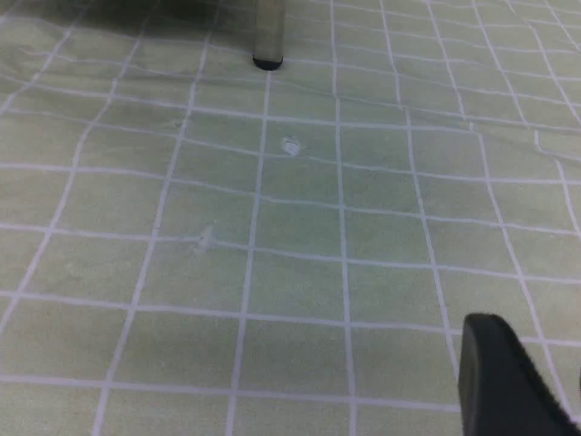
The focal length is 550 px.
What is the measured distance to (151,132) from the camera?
346 mm

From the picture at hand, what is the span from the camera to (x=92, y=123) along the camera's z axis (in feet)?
1.125

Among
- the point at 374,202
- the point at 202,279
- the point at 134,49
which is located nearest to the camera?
the point at 202,279

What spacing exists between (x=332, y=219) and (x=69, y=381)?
0.156 m

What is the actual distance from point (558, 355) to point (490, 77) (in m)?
0.275

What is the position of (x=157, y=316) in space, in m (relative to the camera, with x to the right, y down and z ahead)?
(-0.060, 0.045, 0.254)

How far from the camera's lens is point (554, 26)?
0.555m

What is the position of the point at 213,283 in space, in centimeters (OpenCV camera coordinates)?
(-3.8, 3.2, 27.1)

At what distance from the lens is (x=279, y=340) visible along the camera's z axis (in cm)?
25.2

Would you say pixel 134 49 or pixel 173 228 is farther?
pixel 134 49

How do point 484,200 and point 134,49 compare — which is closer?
point 484,200

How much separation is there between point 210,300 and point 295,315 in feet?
0.135

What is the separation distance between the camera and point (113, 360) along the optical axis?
0.237m

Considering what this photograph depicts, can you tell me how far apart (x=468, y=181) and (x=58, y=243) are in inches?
9.58

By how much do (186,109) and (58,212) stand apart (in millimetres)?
115

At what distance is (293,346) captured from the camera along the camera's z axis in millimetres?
250

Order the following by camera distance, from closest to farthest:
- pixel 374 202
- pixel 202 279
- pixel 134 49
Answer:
pixel 202 279 < pixel 374 202 < pixel 134 49

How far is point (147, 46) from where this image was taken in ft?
1.370

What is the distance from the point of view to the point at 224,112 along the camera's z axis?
14.64 inches

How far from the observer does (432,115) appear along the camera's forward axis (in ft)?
1.317

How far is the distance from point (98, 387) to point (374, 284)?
0.450 ft

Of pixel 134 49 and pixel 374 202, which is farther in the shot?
pixel 134 49

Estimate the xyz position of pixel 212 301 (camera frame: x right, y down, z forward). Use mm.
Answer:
(-37, 40, 264)
